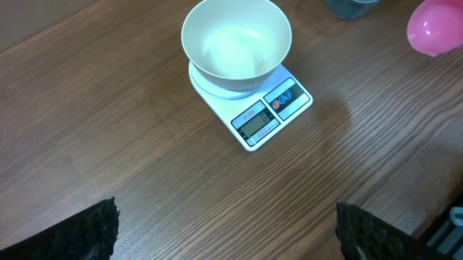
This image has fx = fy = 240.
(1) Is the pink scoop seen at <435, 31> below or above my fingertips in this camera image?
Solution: above
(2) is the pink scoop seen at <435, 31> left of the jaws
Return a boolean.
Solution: false
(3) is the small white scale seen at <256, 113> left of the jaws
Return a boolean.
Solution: false
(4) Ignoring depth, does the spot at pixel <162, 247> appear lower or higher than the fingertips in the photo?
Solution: lower
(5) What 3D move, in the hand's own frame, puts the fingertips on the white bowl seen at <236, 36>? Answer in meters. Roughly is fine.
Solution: right 0.01 m, up 0.04 m and forward 0.38 m
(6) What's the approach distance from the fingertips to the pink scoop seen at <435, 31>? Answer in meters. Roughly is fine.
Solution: 0.26 m
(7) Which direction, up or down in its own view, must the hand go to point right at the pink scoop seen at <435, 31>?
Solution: up
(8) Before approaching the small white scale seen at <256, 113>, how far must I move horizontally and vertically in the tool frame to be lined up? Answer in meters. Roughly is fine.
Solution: right 0.04 m and down 0.08 m
